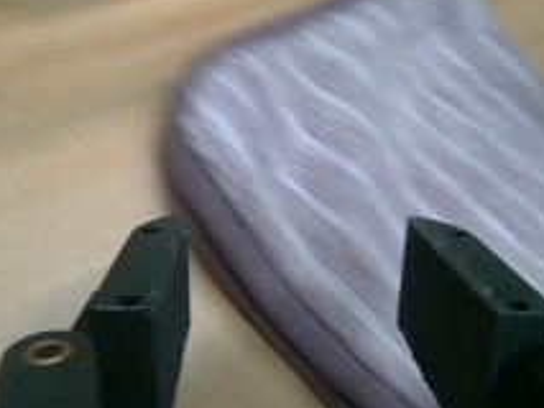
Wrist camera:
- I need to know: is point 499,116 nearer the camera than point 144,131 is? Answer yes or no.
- No.
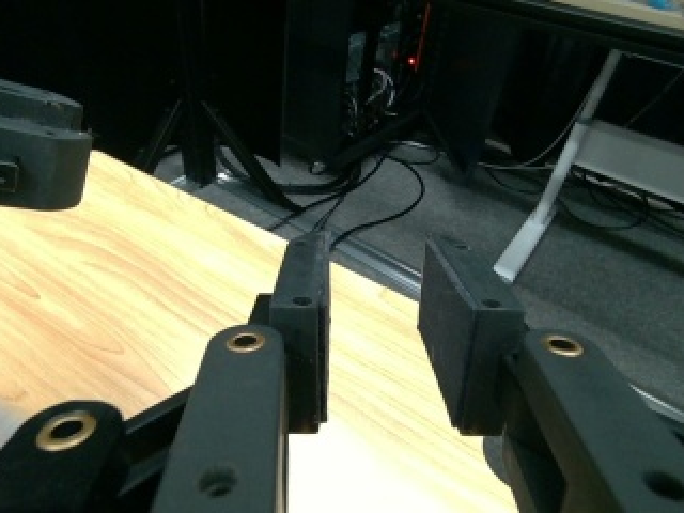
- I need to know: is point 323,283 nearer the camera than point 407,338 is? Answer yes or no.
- Yes.
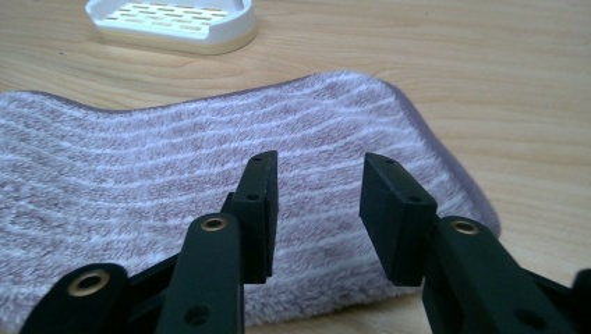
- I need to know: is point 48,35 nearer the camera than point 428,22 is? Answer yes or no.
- No.
